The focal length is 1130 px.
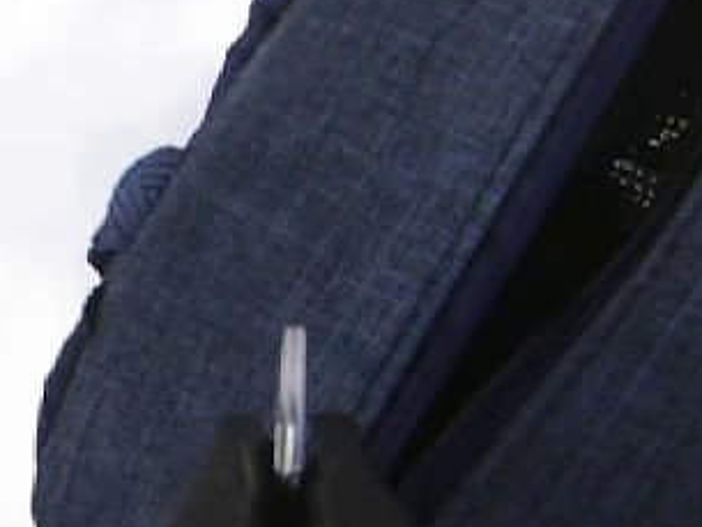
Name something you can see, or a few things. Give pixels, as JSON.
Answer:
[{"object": "zipper", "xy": [634, 159]}]

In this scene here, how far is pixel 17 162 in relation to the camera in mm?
513

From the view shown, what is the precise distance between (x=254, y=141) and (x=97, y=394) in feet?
0.166

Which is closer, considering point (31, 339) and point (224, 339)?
point (224, 339)

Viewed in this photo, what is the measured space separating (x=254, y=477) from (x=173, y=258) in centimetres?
9.2

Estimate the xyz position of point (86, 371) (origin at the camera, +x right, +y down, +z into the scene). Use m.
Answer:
(-0.044, 0.018, 0.186)

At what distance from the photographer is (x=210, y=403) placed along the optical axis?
175 mm

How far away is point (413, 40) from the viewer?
0.190m

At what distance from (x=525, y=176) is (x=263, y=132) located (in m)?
0.049

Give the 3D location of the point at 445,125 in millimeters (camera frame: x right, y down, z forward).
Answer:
(15, -22, 179)

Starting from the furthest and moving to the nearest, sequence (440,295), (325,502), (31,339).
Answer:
(31,339) > (440,295) > (325,502)

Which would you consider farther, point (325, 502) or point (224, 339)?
point (224, 339)

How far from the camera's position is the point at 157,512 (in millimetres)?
174

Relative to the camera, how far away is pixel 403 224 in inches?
6.83

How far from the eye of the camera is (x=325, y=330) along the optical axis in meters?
0.172

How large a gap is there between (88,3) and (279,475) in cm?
48.9

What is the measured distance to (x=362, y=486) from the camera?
10.0cm

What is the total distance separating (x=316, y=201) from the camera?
0.183 m
